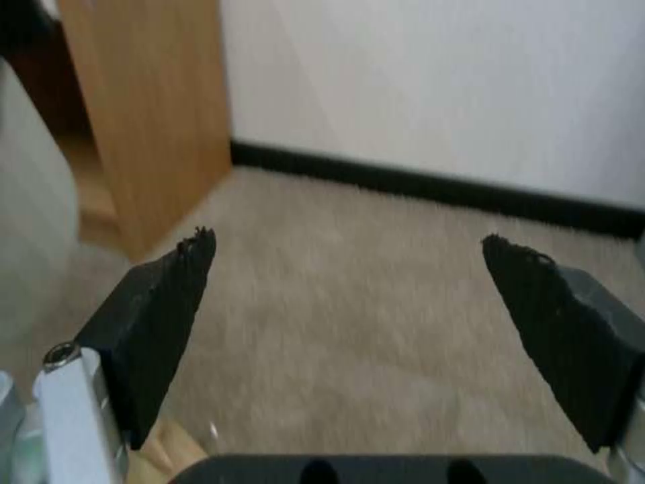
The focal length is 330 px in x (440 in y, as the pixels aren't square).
**Question:** Say whether the spot at pixel column 595, row 200 is located less than 100 cm from the camera that shot this. True or false?
**Answer:** True

**Question:** Range to the spot at pixel column 62, row 398?
**Answer:** Around 6 cm

**Question:** how far apart the spot at pixel column 369, row 361 and the spot at pixel column 590, row 409
**Answer:** Around 35 cm

**Question:** How far from the camera would you say the spot at pixel column 574, row 329 is?
**Answer:** Around 8 cm

**Question:** What's the as-the-crow-flies distance from the spot at pixel column 242, row 101 to the spot at pixel column 62, row 398?
**Answer:** Around 74 cm

**Question:** Camera-wise, the spot at pixel column 590, row 409 or the spot at pixel column 369, row 361, which is closer?
**Answer:** The spot at pixel column 590, row 409

**Question:** If you measured straight from the spot at pixel column 482, row 199 to the spot at pixel column 595, row 200 with a ruler, what would you get?
**Answer:** Around 19 cm

